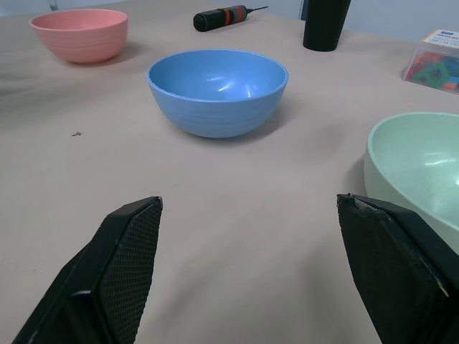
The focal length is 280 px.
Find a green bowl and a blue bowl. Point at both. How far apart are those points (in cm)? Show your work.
Green bowl: at (412, 157), depth: about 22.9 cm
Blue bowl: at (216, 92), depth: about 31.1 cm
Offset across the image: about 17.9 cm
Depth offset = 31.1 - 22.9 = 8.2 cm
Distance = sqrt(offset across the image^2 + depth offset^2) = sqrt(17.9^2 + 8.2^2) = 19.7 cm
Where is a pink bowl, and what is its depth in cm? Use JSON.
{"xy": [87, 46], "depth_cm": 36.7}
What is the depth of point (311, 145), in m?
0.27
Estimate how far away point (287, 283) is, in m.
0.16
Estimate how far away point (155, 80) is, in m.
0.26
